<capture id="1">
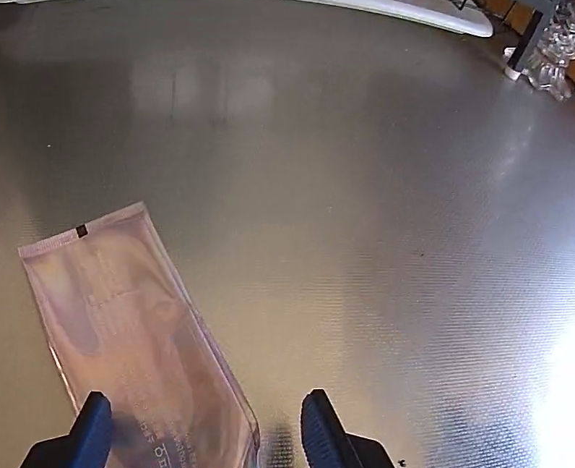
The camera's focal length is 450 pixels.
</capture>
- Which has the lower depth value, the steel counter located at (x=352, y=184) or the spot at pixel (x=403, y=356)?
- the spot at pixel (x=403, y=356)
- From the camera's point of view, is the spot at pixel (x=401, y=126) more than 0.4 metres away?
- nope
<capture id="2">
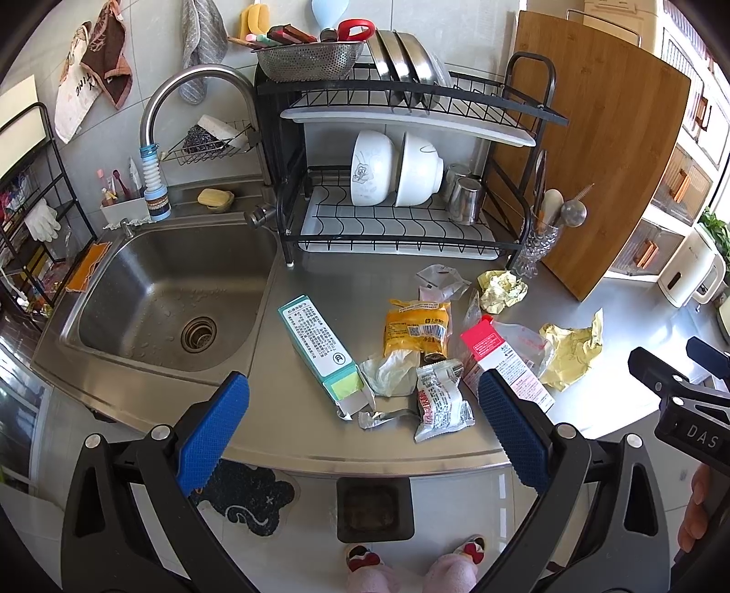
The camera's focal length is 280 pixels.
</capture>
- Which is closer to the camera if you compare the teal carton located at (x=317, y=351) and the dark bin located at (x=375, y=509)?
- the teal carton
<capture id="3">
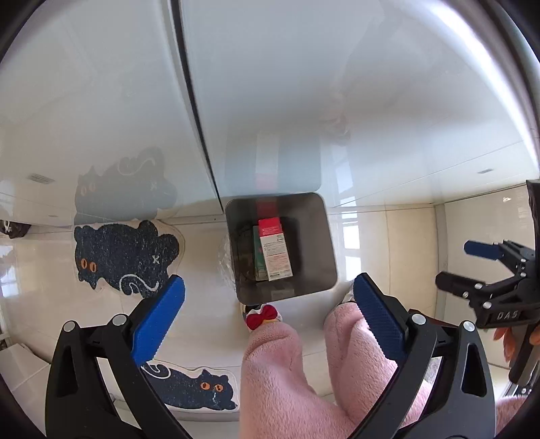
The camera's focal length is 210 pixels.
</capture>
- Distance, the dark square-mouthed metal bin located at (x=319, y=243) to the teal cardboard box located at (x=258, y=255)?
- roughly 0.153 metres
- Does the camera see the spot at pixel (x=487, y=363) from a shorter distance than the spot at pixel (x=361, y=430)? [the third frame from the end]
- nope
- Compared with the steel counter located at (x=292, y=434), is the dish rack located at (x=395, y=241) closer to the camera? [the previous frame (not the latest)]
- nope
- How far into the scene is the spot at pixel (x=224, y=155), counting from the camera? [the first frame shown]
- roughly 0.198 metres
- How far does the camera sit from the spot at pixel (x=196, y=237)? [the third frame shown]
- roughly 0.714 metres
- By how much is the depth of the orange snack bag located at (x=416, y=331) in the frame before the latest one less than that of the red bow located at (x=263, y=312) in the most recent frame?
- 0.318 metres
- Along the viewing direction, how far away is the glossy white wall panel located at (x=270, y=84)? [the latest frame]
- roughly 0.099 metres
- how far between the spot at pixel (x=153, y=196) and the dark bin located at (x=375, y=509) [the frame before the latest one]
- roughly 0.997 metres
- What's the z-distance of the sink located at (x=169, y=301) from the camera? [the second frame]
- roughly 0.706 metres
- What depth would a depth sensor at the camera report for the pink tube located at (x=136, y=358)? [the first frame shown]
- roughly 0.136 metres
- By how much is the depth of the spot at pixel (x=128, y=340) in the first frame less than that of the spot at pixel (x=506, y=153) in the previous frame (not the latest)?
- 0.349 metres
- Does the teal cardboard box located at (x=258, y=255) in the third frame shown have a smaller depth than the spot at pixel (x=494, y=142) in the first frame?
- nope
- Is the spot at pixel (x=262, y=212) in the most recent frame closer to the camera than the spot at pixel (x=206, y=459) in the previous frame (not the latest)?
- nope
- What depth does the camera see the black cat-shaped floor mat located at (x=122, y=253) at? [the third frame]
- roughly 0.649 metres
